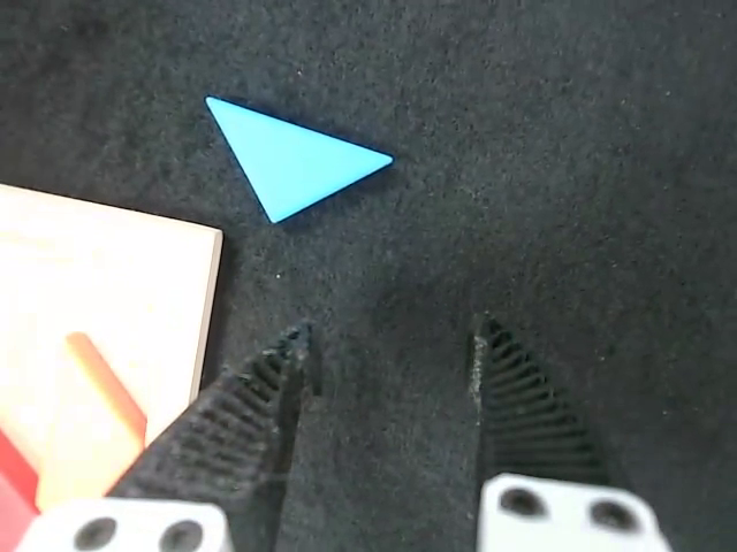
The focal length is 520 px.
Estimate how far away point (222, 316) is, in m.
0.144
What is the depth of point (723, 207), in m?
0.142
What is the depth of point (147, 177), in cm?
13.8
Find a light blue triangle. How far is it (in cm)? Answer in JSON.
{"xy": [293, 160], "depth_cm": 12.9}
